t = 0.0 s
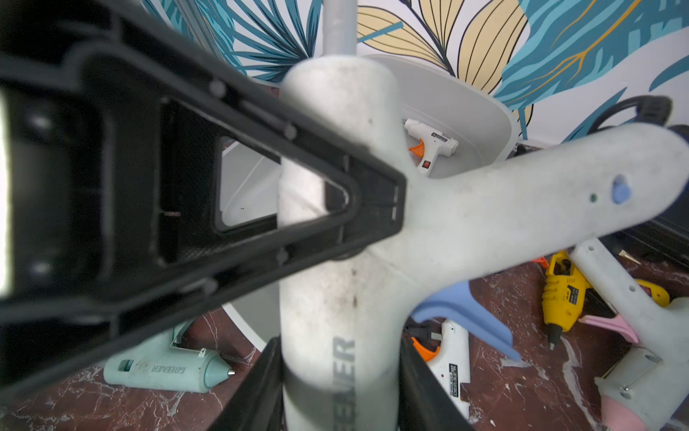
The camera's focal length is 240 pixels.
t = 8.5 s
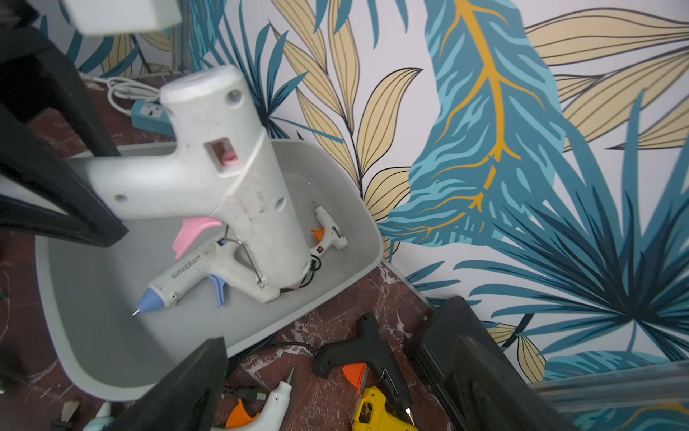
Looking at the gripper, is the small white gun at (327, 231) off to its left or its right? left
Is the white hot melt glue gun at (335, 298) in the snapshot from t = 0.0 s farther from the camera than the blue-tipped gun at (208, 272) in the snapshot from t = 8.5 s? No
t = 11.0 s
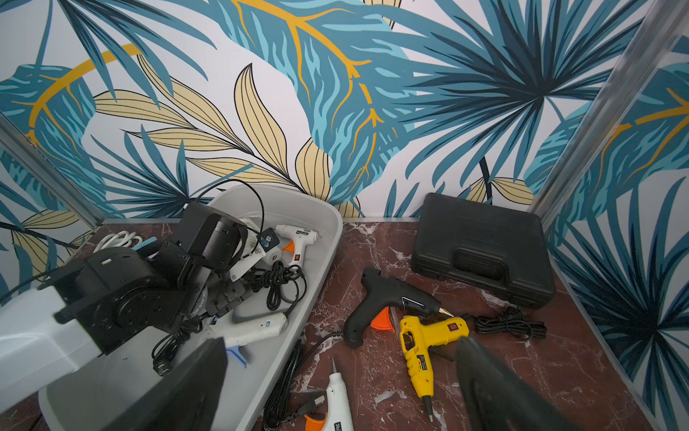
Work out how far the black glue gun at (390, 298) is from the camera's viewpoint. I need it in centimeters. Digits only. 44.7
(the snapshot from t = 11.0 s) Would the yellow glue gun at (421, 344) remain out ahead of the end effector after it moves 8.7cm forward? Yes
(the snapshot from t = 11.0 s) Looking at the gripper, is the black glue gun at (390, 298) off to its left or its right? right
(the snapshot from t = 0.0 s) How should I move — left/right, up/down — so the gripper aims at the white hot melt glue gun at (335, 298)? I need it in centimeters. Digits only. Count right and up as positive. -0.1, 3.6
